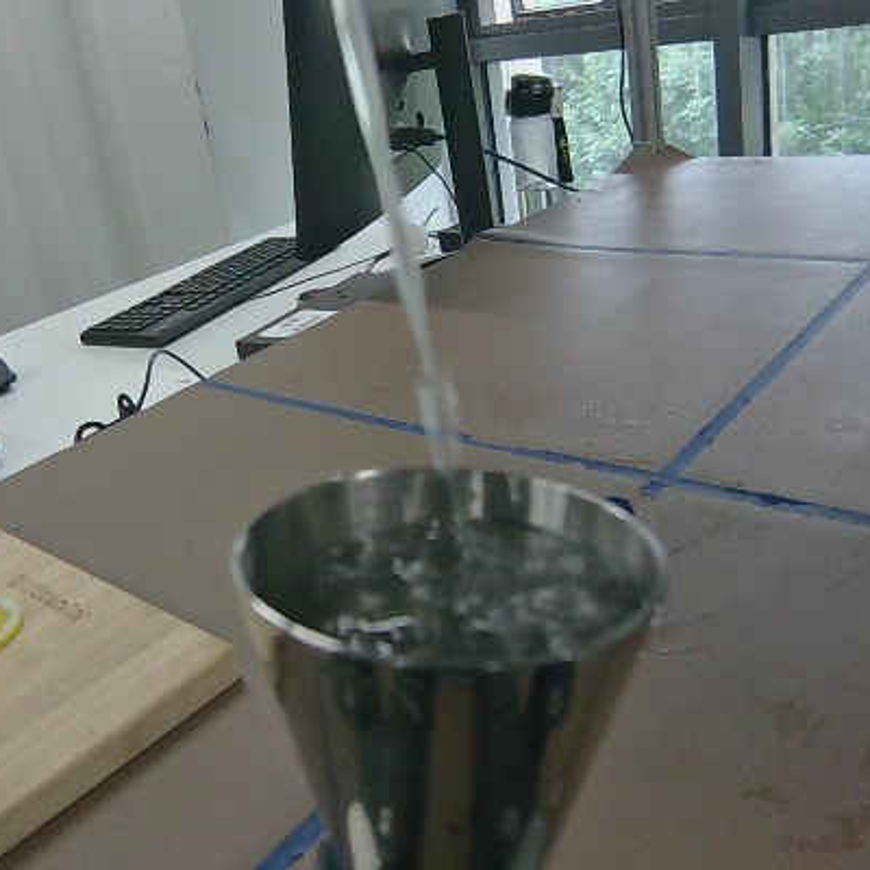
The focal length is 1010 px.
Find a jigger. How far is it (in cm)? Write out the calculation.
Pixel: (444, 760)
Endpoints: (266, 668), (629, 668)
Size in the image = 629 − 266 = 363 px
Real size ≈ 6.0 cm
Distance = focal length × real size ÷ size in the image = 1010 × 6.0 ÷ 363 = 16.7 cm
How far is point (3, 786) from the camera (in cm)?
38.5
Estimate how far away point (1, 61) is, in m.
2.65
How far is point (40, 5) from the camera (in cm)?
251.5
